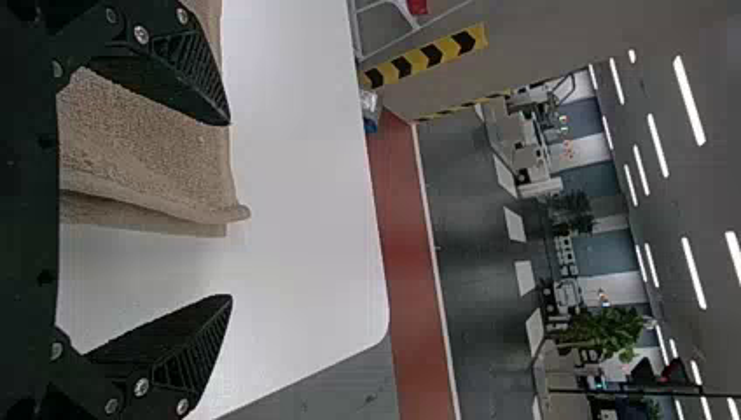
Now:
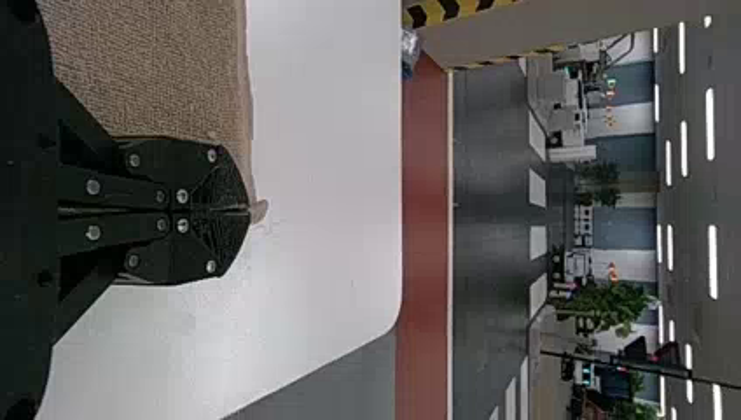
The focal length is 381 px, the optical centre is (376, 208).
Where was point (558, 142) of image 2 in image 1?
[525, 179]
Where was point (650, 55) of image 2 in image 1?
[592, 91]
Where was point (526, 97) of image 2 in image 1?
[488, 140]
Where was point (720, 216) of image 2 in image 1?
[690, 227]
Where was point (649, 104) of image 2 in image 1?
[601, 134]
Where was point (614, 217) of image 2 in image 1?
[593, 243]
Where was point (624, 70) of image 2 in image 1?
[573, 107]
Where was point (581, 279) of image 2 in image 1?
[574, 308]
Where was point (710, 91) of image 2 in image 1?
[650, 116]
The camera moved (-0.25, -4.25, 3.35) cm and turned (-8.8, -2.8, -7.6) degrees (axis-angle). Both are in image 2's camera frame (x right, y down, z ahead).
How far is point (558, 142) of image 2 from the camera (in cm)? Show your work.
Match in image 1: (525, 179)
Lens distortion: small
Corrected for the turn = (525, 179) rotated by (8.8, 2.8, 7.6) degrees = (557, 140)
Shift in y = 140 - 142 = -2 px, too small to triangulate
Depth by eye: about 832.9 cm
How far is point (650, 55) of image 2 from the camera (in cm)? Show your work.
Match in image 1: (592, 91)
Lens distortion: small
Corrected for the turn = (592, 91) rotated by (8.8, 2.8, 7.6) degrees = (650, 53)
Shift in y = 53 - 55 = -2 px, too small to triangulate
Depth by eye: about 1131.1 cm
